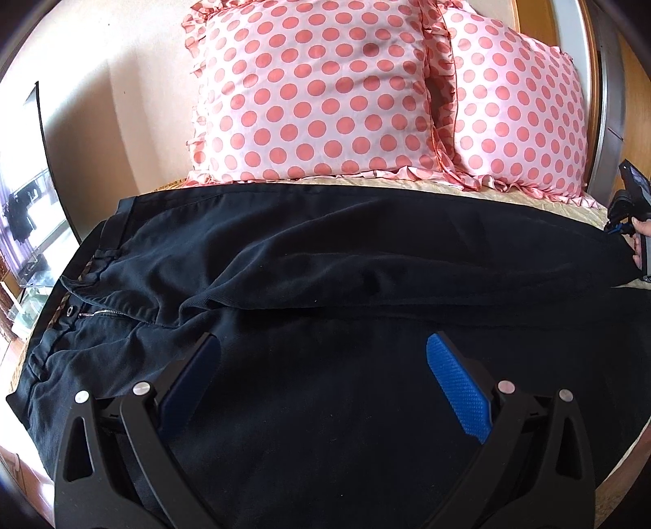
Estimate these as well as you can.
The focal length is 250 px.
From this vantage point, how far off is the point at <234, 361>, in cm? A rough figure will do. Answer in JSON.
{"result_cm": 14}
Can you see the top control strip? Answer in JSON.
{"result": false}
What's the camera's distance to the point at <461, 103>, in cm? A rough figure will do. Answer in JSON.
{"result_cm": 35}
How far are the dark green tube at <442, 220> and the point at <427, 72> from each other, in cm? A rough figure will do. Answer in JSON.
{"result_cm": null}
